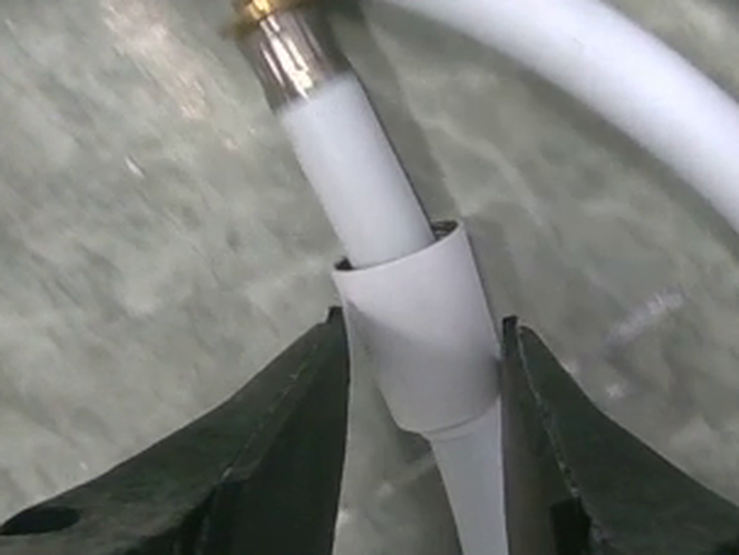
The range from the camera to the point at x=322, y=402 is 4.8 in.
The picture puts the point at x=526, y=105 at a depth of 6.2 in.
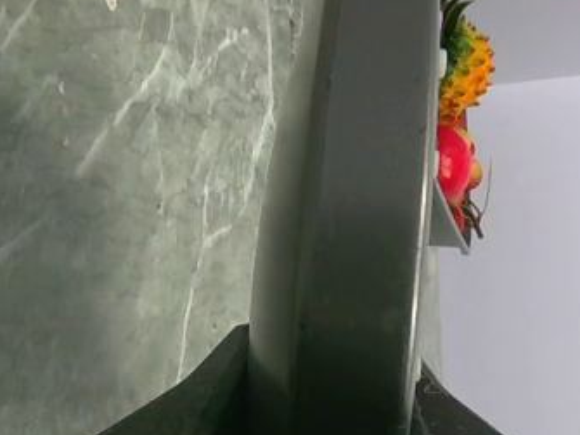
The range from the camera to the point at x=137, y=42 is 10.1 in.
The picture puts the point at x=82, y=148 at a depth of 8.7 in.
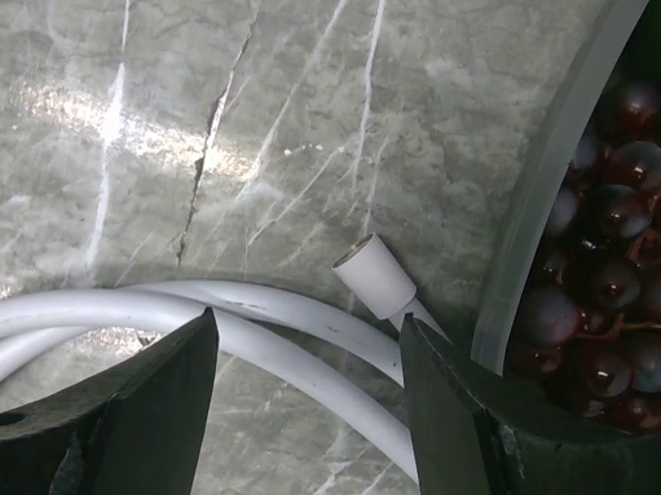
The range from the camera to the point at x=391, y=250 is 8.4 in.
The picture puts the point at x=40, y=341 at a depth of 8.0 in.
